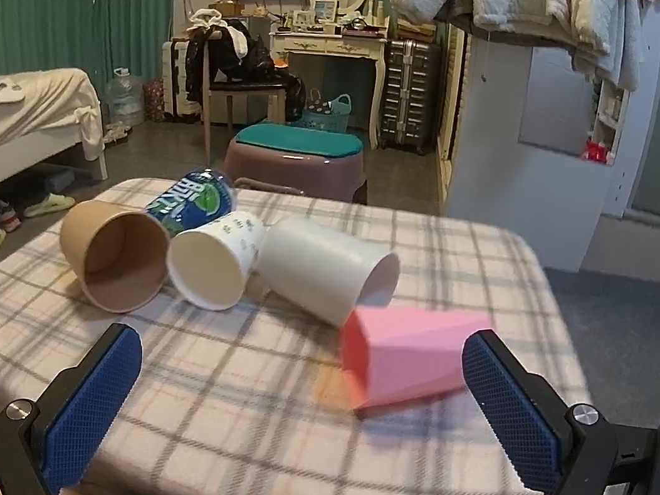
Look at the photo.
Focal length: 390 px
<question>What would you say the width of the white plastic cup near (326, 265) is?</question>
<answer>6.8 cm.</answer>
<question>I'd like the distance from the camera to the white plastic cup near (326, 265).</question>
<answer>28.5 cm.</answer>
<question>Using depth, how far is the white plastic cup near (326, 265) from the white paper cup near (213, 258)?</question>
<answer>9.0 cm.</answer>
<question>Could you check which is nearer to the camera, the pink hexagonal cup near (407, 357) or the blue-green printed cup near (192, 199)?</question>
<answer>The pink hexagonal cup.</answer>
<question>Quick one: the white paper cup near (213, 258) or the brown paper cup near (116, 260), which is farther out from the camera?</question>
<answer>The brown paper cup.</answer>
